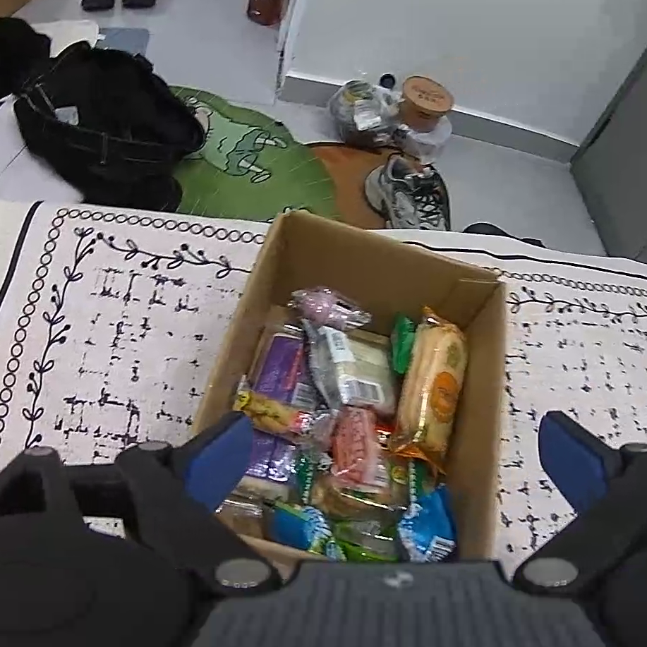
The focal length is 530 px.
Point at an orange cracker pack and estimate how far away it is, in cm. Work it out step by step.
Location: (434, 384)
Endpoints: (416, 458), (446, 320)
Size in the image = √((446 - 416)² + (458 - 320)²) = 141 px
Real size ≈ 9.2 cm
Depth = focal length × real size / size in the image = 530 × 9.2 / 141 = 34.6 cm
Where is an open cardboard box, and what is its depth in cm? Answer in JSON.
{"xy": [484, 360], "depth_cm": 33.1}
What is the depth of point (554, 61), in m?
1.30
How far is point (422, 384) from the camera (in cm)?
32.2
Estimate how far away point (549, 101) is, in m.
1.41
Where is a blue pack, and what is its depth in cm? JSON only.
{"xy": [427, 525], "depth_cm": 26.0}
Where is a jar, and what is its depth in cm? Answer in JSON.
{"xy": [427, 102], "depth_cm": 121.8}
